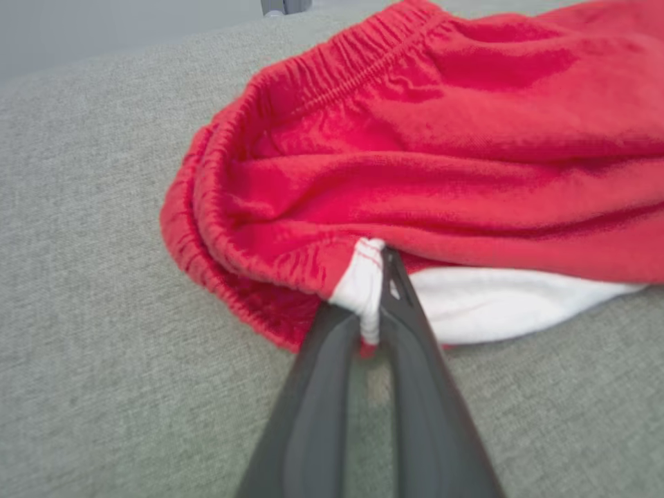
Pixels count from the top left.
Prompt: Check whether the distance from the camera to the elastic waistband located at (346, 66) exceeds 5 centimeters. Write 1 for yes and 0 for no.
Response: 1

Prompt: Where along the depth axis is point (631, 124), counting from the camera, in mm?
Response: 98 millimeters

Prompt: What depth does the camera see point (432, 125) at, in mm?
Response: 105 millimeters

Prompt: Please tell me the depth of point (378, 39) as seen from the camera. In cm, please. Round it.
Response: 11 centimeters

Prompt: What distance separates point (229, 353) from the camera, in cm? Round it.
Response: 11 centimeters

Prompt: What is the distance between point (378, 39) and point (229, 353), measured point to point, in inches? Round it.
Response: 5 inches

